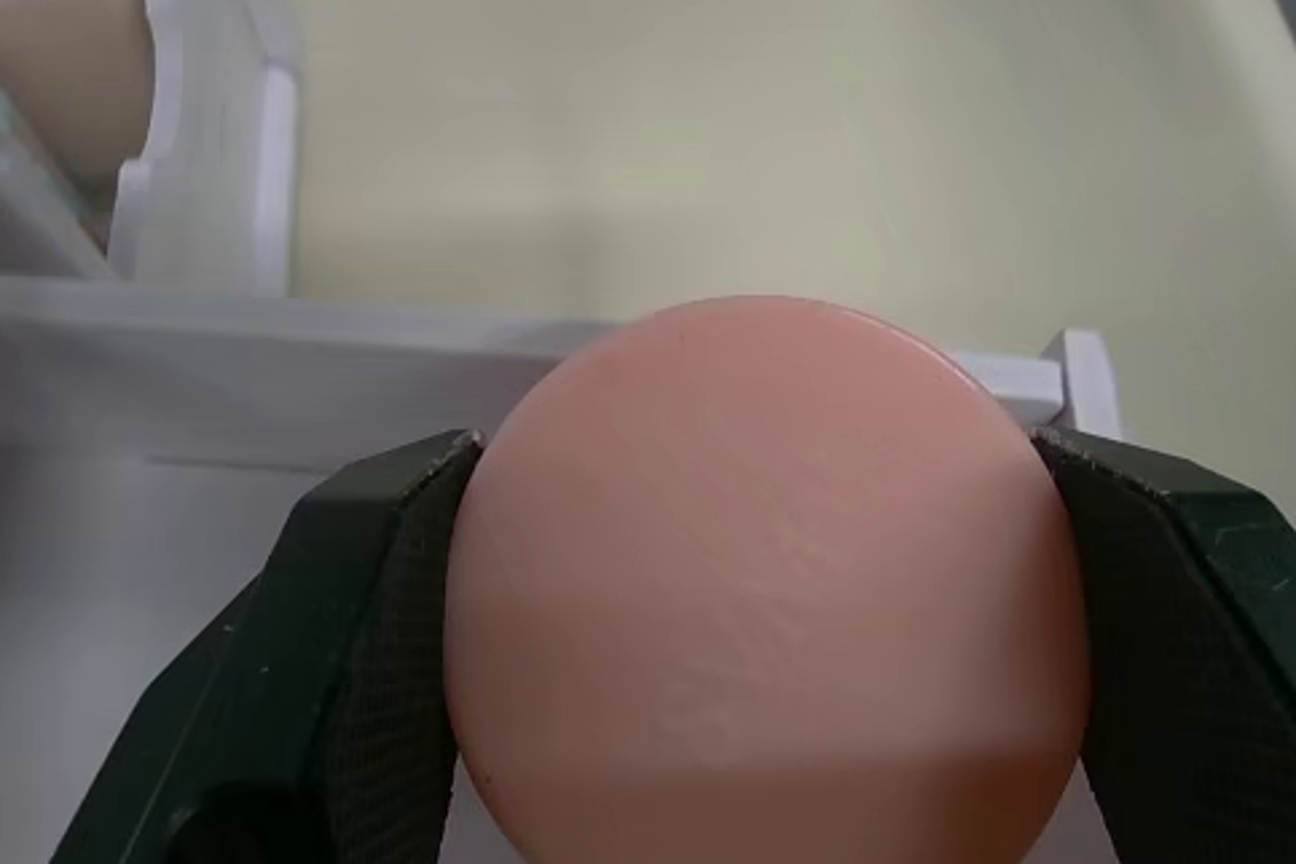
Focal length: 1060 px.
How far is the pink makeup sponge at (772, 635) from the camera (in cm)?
8.1
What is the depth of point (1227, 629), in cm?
6.2
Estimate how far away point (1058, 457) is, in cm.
8.6
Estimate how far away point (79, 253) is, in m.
0.14
